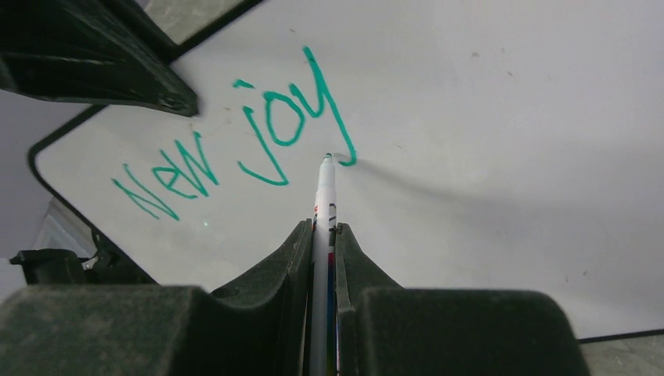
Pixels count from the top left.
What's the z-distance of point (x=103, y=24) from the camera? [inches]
6.0 inches.
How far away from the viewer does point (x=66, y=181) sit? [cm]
23.6 centimeters.
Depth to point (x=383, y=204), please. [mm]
203 millimeters.
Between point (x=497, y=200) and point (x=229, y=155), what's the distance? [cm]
15.6 centimeters.
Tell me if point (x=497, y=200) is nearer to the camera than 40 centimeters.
Yes.
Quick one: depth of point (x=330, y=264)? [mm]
116 millimeters.
